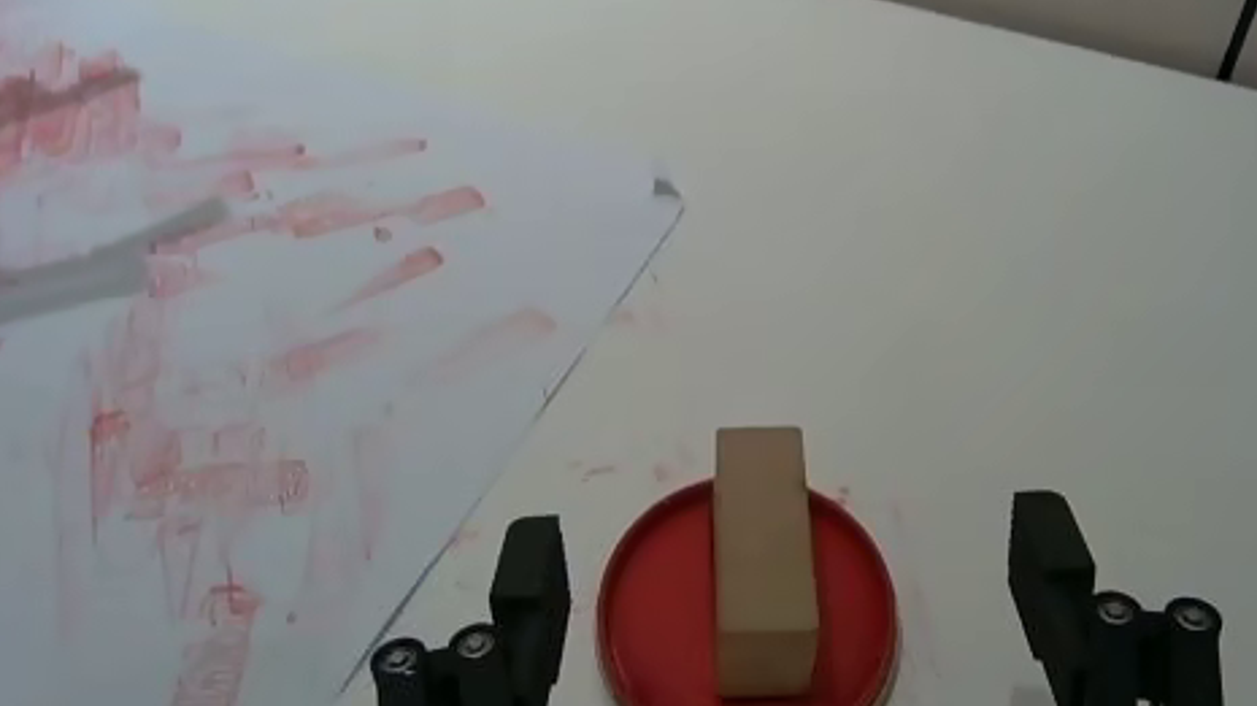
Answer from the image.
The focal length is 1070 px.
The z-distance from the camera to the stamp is 21.6 centimetres.
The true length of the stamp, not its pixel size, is 5.6 centimetres.
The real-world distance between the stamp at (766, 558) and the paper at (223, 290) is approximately 18.9 centimetres.
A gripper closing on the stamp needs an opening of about 2.0 centimetres.
